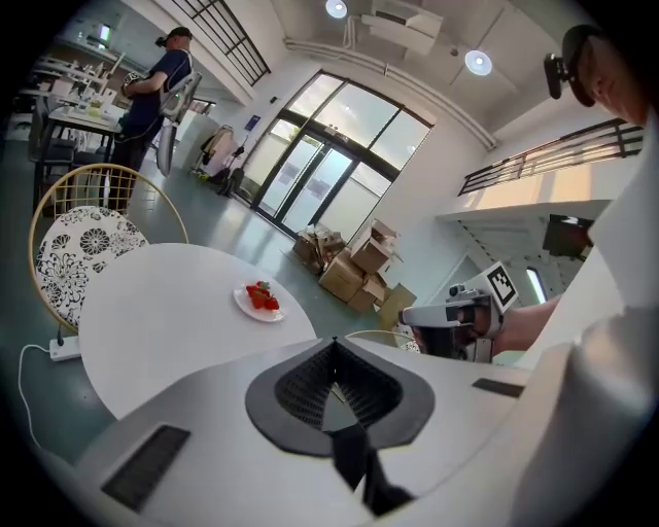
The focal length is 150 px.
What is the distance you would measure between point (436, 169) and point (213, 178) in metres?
5.03

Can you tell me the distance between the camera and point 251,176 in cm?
344.4

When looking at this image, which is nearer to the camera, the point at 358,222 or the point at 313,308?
the point at 313,308

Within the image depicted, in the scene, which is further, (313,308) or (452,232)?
(452,232)

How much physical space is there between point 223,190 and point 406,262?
14.629 ft

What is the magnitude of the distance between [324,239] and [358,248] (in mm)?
727

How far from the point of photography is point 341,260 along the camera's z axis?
2.50 meters

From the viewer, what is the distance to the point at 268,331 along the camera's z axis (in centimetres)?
31.7

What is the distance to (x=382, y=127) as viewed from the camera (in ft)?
9.57

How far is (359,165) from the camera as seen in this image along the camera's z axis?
319.7 centimetres

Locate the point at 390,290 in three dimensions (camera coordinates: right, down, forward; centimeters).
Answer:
(133.5, 62.2, 335.8)

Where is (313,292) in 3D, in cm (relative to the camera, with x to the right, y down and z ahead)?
(-25.2, 42.0, 217.3)

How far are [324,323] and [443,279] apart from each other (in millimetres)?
3047

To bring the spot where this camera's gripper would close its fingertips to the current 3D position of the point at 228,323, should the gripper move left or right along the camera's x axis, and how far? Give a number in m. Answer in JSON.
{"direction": "left", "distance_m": 0.213}

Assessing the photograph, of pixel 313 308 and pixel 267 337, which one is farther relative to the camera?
pixel 313 308

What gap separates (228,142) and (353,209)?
3379 mm

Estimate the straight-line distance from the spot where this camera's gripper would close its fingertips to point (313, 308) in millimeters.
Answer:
1847

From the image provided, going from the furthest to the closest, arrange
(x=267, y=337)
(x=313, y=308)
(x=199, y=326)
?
(x=313, y=308) → (x=267, y=337) → (x=199, y=326)

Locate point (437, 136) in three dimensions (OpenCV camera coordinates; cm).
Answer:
(245.2, -295.2, 260.6)

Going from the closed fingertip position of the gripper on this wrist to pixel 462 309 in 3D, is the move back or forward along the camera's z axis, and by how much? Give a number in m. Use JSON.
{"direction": "forward", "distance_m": 0.066}

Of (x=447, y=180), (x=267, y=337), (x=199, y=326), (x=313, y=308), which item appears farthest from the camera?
(x=447, y=180)

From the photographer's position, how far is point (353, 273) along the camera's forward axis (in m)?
2.41

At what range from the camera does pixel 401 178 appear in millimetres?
2936

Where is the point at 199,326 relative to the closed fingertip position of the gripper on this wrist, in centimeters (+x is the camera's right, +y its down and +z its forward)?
(-24.3, 6.0, 10.7)

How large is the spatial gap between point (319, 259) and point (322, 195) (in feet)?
5.54

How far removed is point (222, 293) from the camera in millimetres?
320

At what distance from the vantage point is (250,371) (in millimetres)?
62
